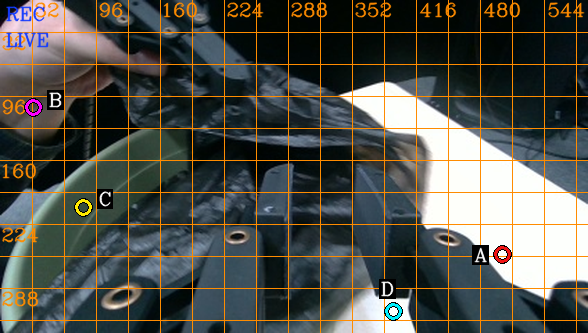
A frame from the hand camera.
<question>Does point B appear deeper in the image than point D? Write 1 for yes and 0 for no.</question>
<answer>0</answer>
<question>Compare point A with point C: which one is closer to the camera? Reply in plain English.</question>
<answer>In this photo, of point A and point C, the one closer to the camera is point C.</answer>
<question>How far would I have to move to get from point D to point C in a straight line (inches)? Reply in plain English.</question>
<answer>Point D and point C sit about 11.9 inches from each other.</answer>
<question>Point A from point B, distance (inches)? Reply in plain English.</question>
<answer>Point A and point B sit about 19.0 inches from each other.</answer>
